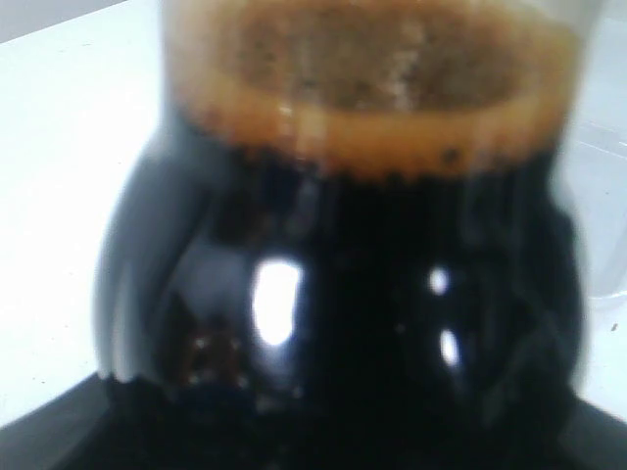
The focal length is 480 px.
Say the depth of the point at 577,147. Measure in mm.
380
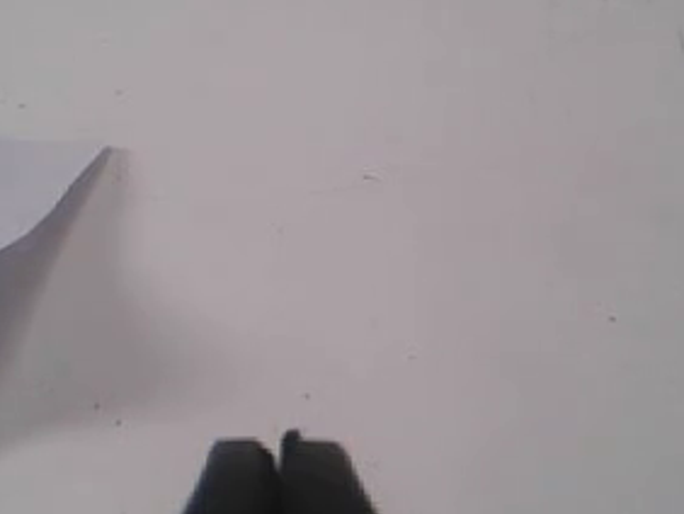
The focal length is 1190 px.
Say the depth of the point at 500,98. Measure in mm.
373
